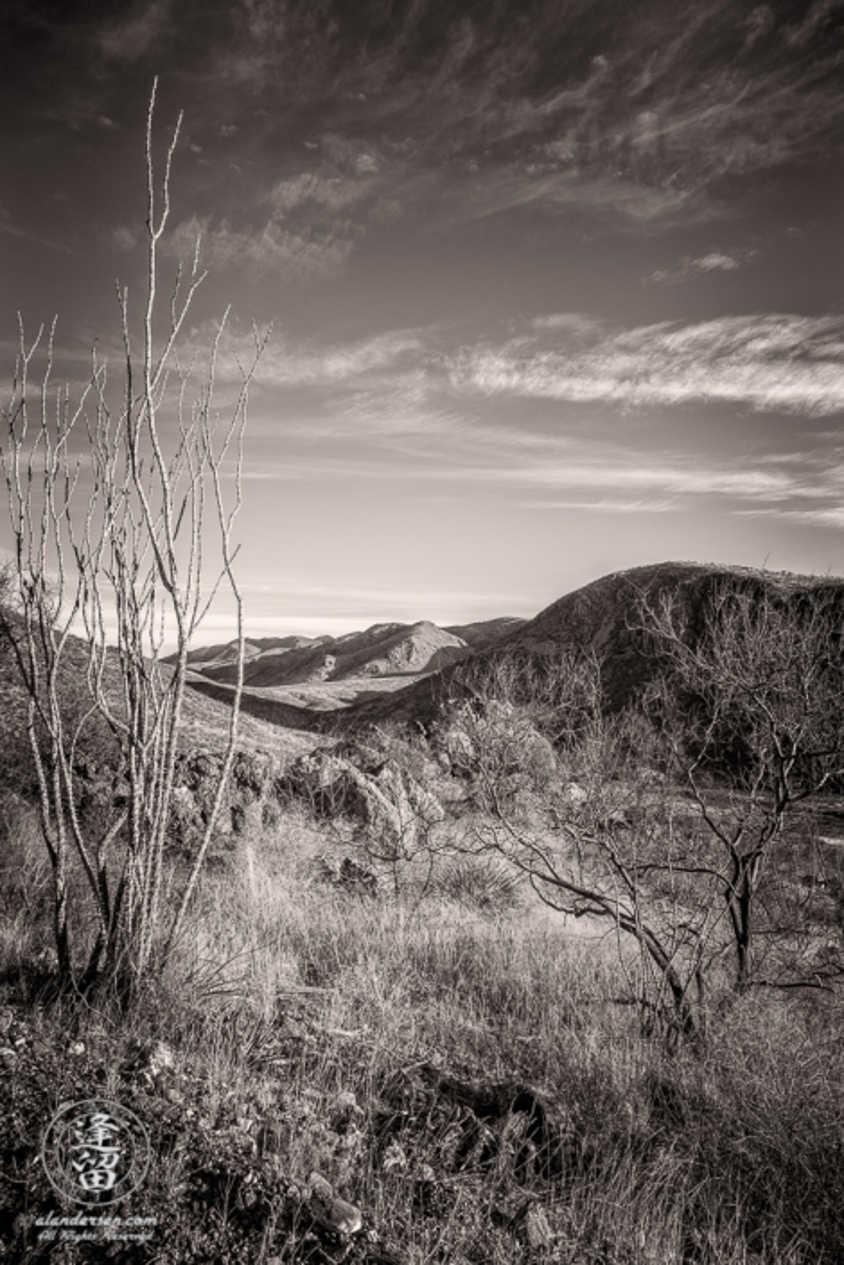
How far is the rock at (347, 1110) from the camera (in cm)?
215.2
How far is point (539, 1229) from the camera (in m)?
1.671
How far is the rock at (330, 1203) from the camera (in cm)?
154.1
